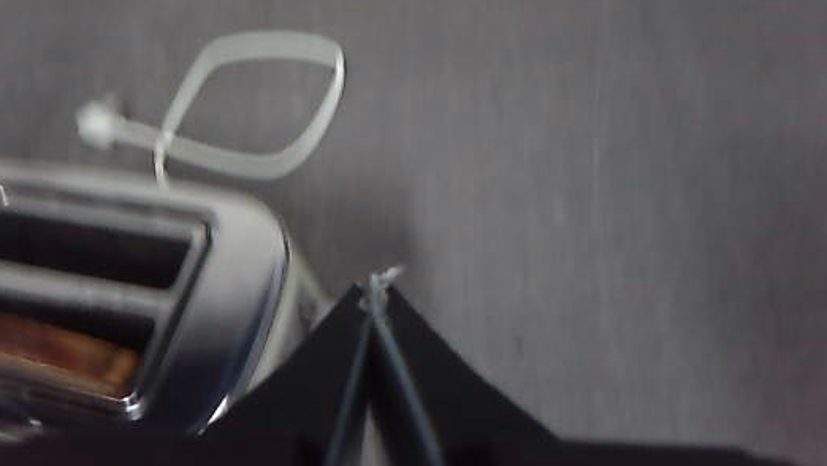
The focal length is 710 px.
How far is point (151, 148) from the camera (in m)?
0.678
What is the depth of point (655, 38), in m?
0.660
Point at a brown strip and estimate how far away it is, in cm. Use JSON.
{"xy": [95, 365], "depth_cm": 37.2}
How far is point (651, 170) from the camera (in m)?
0.590
